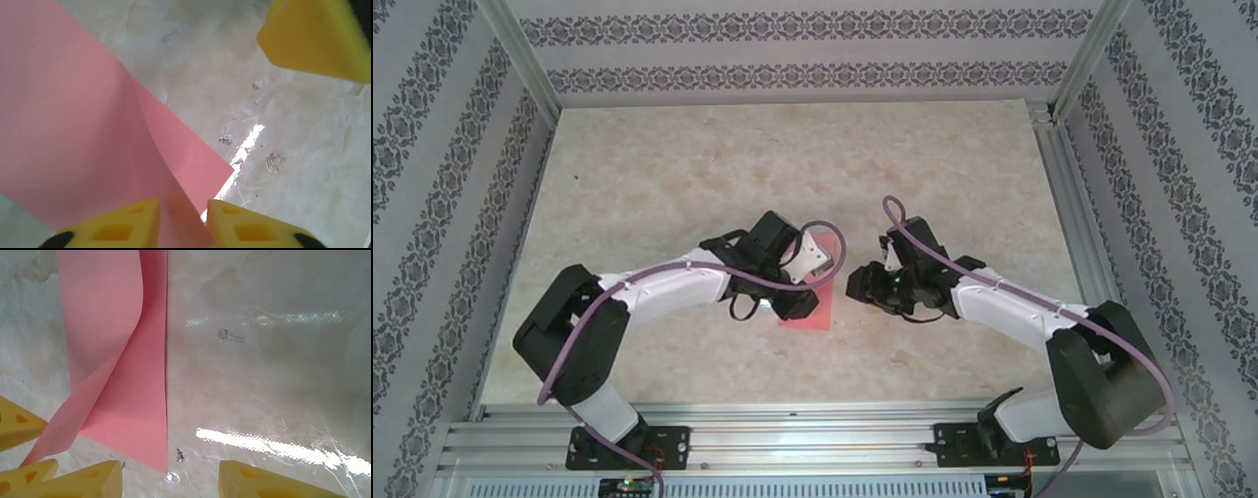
quick check: the paper at (122,307) left or right of the tool tip
Left.

how much further forward from the gripper tips to the paper at (122,307)
In mm, please.
100 millimetres.

